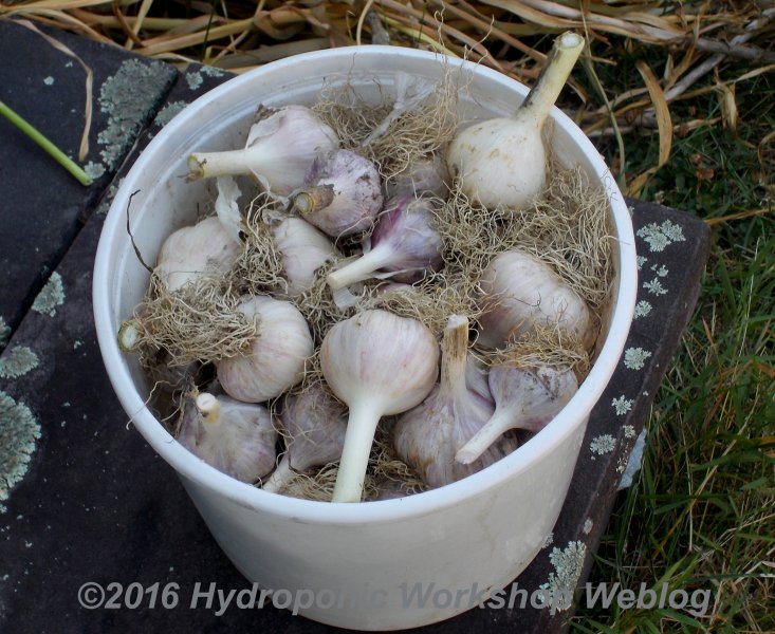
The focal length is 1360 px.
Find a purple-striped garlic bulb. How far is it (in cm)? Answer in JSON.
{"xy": [448, 418], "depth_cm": 60.9}
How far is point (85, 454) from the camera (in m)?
0.764
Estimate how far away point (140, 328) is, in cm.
62.6
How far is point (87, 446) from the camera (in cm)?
76.7
